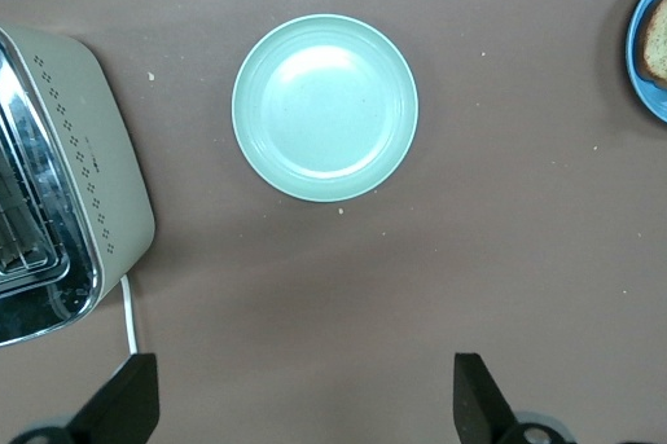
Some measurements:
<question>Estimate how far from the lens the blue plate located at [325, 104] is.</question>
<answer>54.9 centimeters</answer>
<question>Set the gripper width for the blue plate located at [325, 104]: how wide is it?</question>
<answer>19.8 centimeters</answer>
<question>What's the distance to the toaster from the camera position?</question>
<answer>35.9 centimeters</answer>
